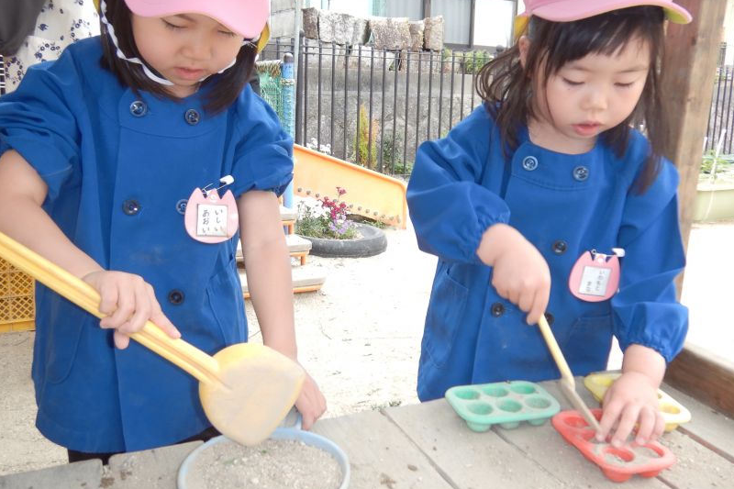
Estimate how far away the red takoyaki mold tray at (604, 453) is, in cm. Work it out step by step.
Edges: (551, 420), (671, 466)
Actual size ≈ 17.4 cm
Apparent size = sqrt((671 - 551)^2 + (466 - 420)^2) = 129 px
Focal length ≈ 690 px
Distance = focal length * actual size / apparent size = 690 * 17.4 / 129 = 93.1 cm
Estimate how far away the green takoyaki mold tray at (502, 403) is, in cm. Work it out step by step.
Edges: (453, 410), (558, 401)
Actual size ≈ 15.9 cm
Apparent size = sqrt((558 - 453)^2 + (410 - 401)^2) = 105 px
Distance = focal length * actual size / apparent size = 690 * 15.9 / 105 = 104.5 cm
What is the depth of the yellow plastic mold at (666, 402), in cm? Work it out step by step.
Edges: (585, 377), (689, 421)
Actual size ≈ 18.0 cm
Apparent size = sqrt((689 - 585)^2 + (421 - 377)^2) = 113 px
Distance = focal length * actual size / apparent size = 690 * 18.0 / 113 = 109.9 cm
